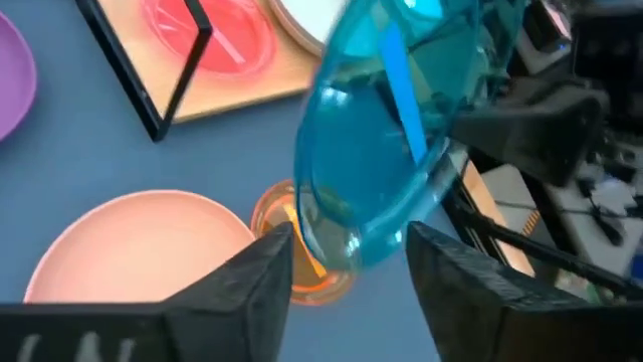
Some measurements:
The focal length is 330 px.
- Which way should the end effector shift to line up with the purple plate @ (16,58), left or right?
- Left
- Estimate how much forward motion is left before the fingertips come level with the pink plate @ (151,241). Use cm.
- 17.6cm
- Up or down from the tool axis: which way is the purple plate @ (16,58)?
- Up
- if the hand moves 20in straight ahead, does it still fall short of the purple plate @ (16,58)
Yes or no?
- No
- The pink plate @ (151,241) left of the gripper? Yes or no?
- Yes
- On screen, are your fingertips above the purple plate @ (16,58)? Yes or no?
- No
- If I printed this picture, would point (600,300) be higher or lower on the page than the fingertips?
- Lower
